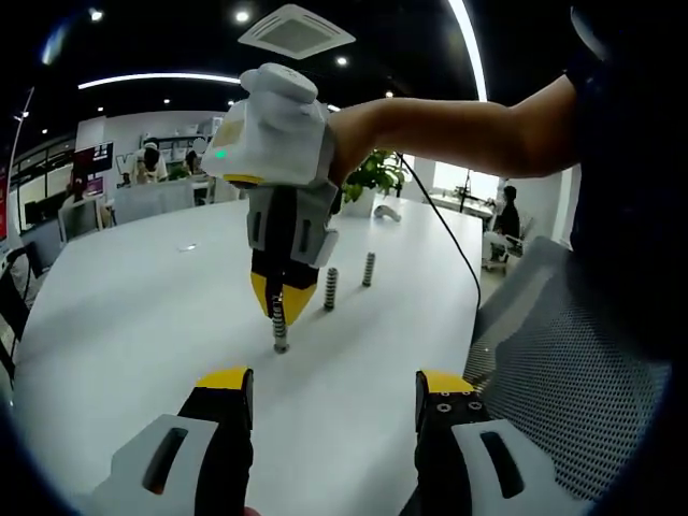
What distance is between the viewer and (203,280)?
0.335 metres

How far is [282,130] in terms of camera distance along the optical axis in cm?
10.8

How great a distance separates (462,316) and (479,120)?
0.897ft

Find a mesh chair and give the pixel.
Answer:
(570,376)

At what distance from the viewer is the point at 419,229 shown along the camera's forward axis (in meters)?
0.830

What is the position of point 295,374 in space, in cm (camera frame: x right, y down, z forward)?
(-4.3, 10.3, 19.8)

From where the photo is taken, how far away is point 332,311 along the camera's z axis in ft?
0.990

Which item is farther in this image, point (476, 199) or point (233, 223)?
point (476, 199)

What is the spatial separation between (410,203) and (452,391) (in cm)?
168.8

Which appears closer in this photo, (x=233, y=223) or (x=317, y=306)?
(x=317, y=306)

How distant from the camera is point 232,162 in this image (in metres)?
0.108

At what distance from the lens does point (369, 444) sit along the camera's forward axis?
0.136m

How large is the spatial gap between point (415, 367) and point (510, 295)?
7.67 inches

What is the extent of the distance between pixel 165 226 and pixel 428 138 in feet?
2.725

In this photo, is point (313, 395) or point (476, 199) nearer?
point (313, 395)

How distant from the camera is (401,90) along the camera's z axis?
11.606 feet

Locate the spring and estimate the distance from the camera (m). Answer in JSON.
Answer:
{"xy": [281, 314], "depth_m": 0.207}

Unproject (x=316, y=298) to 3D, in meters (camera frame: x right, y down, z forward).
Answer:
(-0.034, 0.046, 0.328)

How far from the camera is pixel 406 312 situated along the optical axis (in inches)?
12.32
